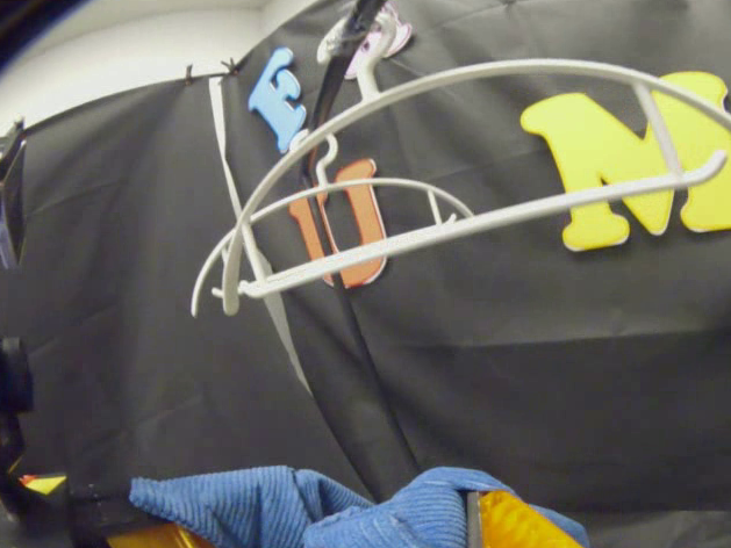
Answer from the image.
Which one is deeper in the image, the point at 676,530 or the point at 511,514?
That's the point at 676,530.
depth from camera for the point at 651,446
Close to 502 mm.
distance the point at 651,446 and the point at 511,514
It's about 739 mm.
Give the depth of the point at 262,408 relative to the camera.
The point at 262,408 sits about 961 mm away.
